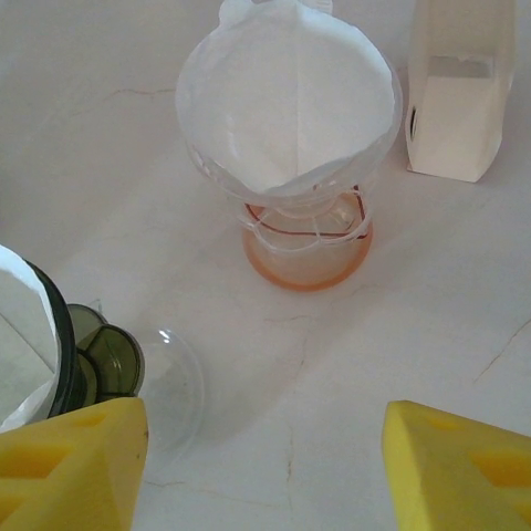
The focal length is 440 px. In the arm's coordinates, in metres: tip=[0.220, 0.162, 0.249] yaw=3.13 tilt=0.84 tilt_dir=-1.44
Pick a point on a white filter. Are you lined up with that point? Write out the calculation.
White filter: at (284, 94)
Spot straight below the gripper: (312, 427)
Gap right in the image ≈ -0.003 m
Gap up in the image ≈ 0.168 m
Image right, in the arm's axes = (cos(yaw), sin(yaw)) = (cos(3.13), sin(3.13)) = (-1.000, 0.012)
Image up, in the arm's axes = (-sin(yaw), cos(yaw)) = (-0.012, -1.000)
Move = gap right * image right + gap up * image up = -0.003 * (-1.000, 0.012) + 0.168 * (-0.012, -1.000) = (0.001, -0.168) m
Goal = tip + move = (0.220, 0.162) + (0.001, -0.168) = (0.221, -0.006) m
Distance to move = sqrt(0.001^2 + (-0.168)^2) = 0.168 m
Lined up (within 0.02 m)? 0.168 >= 0.02, so no
